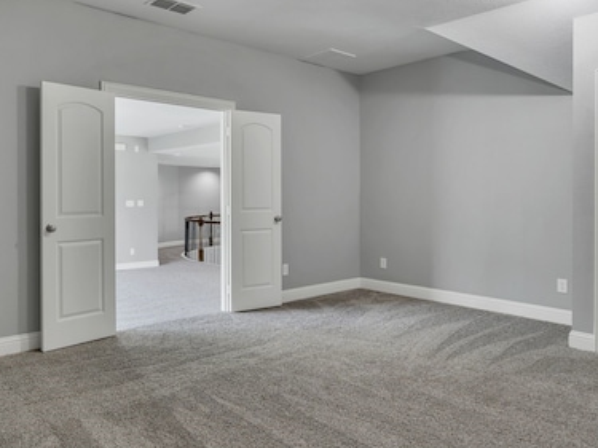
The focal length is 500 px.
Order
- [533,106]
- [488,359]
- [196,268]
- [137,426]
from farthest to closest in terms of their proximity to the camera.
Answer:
[196,268] > [533,106] > [488,359] > [137,426]

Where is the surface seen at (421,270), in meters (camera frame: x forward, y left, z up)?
(5.82, -1.37, -0.51)

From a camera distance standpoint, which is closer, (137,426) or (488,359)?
(137,426)

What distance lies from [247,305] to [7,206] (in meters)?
2.47

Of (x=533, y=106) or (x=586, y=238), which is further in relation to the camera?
(x=533, y=106)

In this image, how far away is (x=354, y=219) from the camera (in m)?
6.35

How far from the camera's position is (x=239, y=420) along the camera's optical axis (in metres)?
2.64

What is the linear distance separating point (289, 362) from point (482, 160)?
10.2 ft

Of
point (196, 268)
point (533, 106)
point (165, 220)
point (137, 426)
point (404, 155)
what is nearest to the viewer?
point (137, 426)

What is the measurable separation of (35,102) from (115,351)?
6.48 feet

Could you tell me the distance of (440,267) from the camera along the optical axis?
18.6 feet

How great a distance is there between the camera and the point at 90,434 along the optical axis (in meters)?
2.42

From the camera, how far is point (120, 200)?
8.67 meters

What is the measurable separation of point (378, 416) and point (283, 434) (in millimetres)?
553

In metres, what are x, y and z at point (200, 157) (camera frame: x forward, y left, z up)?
(11.70, 2.38, 1.61)

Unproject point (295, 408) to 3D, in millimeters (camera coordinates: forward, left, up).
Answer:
(2800, 26, -1012)

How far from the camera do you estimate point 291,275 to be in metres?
5.67

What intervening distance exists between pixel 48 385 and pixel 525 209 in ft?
14.5

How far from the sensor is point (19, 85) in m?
3.51

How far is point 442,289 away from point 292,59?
3026 millimetres

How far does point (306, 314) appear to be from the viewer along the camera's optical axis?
16.3 feet

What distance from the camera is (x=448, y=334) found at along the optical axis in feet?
14.4

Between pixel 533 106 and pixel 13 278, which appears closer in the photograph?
pixel 13 278
